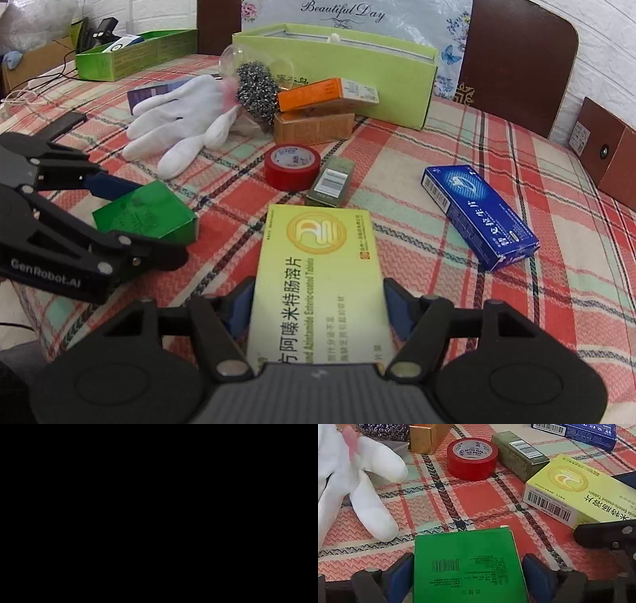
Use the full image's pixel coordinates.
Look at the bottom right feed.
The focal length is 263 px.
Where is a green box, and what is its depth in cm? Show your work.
Pixel: (469, 580)
Edge pixels: (413, 584), (522, 573)
Size in pixels = √((522 − 413)² + (584 − 573)²) = 110 px
Actual size ≈ 5.5 cm
Depth = focal length × actual size / size in pixels = 263 × 5.5 / 110 = 13.2 cm
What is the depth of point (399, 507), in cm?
19.7
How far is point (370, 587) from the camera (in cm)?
8.4
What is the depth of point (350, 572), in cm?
14.8
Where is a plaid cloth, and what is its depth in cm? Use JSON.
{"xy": [480, 496], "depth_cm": 21.0}
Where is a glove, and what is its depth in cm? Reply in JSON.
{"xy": [339, 474], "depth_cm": 18.2}
